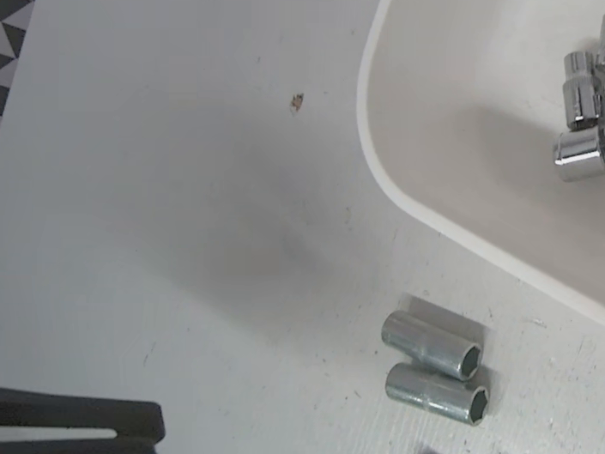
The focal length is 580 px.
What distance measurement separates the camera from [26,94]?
565 millimetres

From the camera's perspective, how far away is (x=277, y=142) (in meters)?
0.35

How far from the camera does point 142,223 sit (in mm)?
433

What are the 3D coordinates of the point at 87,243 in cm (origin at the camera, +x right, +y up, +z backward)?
(-13.4, -0.9, -47.8)

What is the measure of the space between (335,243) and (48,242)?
27.8cm

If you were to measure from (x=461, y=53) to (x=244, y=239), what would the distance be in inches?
6.52

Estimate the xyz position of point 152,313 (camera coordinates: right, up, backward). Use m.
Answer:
(-0.082, -0.049, -0.415)

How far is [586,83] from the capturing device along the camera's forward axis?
0.21 meters

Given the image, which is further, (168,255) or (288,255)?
(168,255)

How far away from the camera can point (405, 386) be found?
261 millimetres

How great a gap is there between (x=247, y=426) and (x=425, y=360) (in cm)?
12.8

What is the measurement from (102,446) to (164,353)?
0.556 ft

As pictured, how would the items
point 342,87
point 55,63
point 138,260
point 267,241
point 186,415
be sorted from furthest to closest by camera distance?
point 55,63 → point 138,260 → point 186,415 → point 267,241 → point 342,87

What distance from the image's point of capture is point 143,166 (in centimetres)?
43.9

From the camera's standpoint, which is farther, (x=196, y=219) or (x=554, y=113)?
(x=196, y=219)

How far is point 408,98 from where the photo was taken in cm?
24.4

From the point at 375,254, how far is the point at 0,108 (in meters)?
0.43

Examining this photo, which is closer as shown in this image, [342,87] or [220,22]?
[342,87]

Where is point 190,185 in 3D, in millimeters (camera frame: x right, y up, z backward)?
(-61, 24, -402)

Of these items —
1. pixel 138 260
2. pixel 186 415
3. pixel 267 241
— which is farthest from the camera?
pixel 138 260

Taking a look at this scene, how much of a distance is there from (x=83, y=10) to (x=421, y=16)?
0.35m

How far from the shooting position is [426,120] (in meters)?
0.25

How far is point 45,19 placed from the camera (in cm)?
55.4
